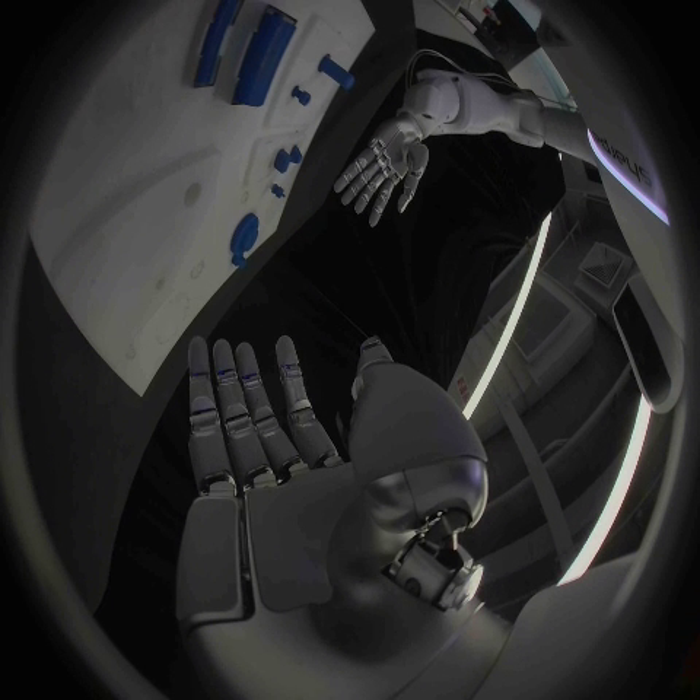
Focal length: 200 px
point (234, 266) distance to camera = 0.29 m
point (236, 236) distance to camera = 0.23 m
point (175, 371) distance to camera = 0.26 m
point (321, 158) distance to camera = 0.34 m
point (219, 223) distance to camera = 0.18 m
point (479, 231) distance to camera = 0.93 m
